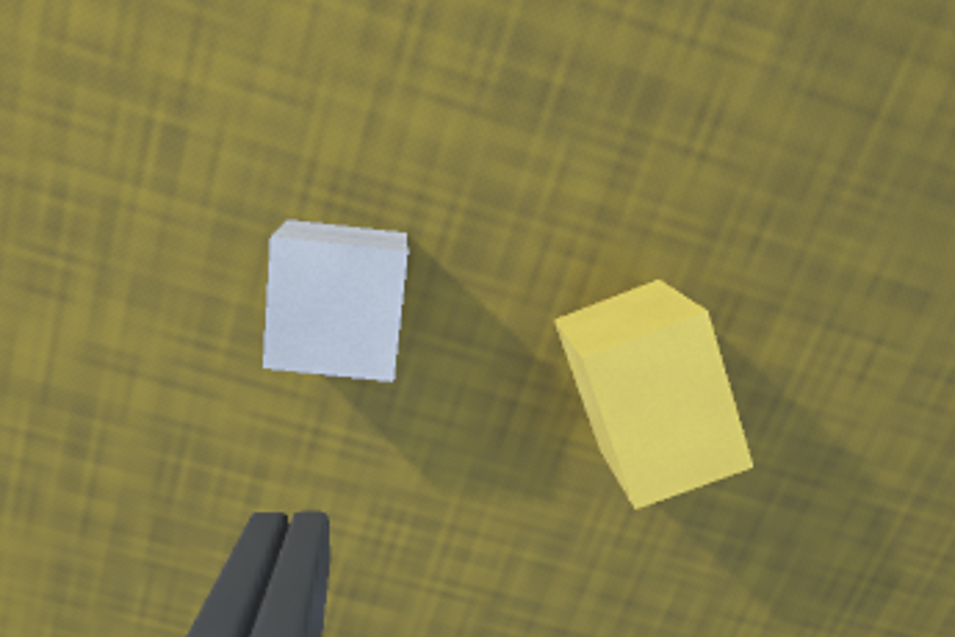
Estimate the gripper-frame move that brings the fingertips to the block seen at (x=654, y=391). Answer in a sentence.
Move the gripper 74 millimeters right, 12 millimeters up and 40 millimeters forward.

how far to the cube seen at (x=333, y=300) from the fingertips
Tell me briefly.
55 millimeters, roughly.

what depth is the surface at (x=142, y=508) at
Tell me briefly.
228 millimeters from the camera.

What's the depth of the surface at (x=112, y=394) in this frame? Answer in a sentence.
I'd estimate 218 millimeters.

